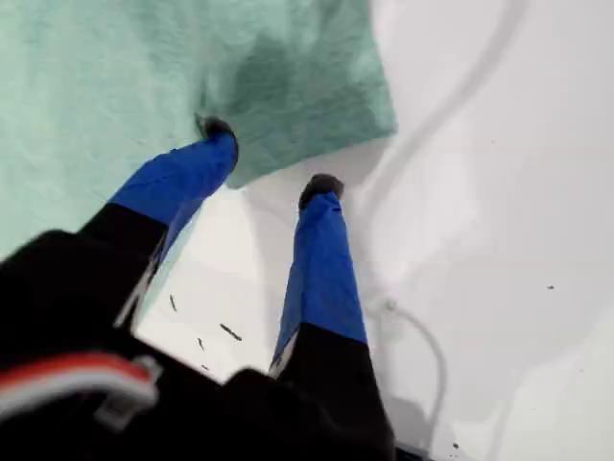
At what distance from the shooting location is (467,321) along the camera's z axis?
0.871 ft

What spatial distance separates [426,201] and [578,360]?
120 millimetres

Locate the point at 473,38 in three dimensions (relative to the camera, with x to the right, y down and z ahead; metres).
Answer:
(0.075, -0.084, 0.209)

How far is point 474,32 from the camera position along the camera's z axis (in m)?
0.208

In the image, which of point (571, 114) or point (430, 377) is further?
point (430, 377)

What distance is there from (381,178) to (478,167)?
4.7cm

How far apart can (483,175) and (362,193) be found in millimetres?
61

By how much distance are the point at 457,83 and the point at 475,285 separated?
4.22 inches

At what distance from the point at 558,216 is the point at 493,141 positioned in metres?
0.049

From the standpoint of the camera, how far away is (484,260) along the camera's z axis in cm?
24.9

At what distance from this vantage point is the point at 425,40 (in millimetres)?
214

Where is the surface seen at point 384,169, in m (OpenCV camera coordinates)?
(0.042, -0.032, 0.245)

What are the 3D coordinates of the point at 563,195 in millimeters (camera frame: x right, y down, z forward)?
(123, -17, 225)

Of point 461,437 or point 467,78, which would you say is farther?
point 461,437

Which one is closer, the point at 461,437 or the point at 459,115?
the point at 459,115

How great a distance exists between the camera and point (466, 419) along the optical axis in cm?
29.2

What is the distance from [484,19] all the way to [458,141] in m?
0.054

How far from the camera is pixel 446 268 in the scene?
0.257 meters

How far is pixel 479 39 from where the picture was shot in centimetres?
20.9

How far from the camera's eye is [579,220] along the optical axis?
227 mm

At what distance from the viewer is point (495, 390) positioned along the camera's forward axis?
27.7 centimetres
